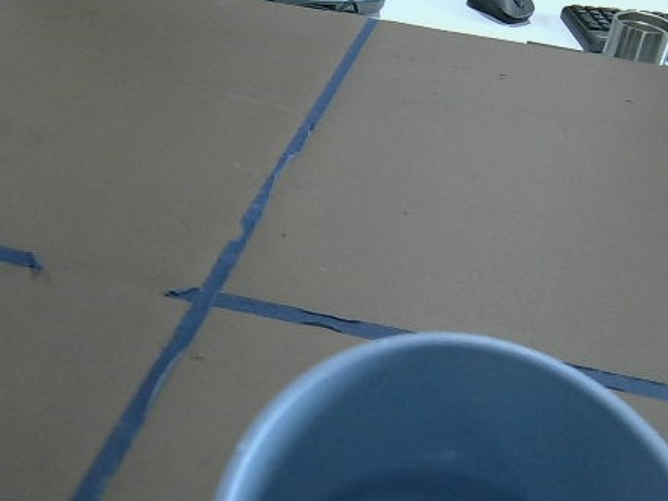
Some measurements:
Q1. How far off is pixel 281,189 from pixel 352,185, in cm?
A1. 4.2cm

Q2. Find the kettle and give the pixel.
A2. The camera can't see the kettle from here.

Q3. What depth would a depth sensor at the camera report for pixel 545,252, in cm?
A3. 37.9cm

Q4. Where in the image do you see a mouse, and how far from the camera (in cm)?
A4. 500,0, 95.7cm

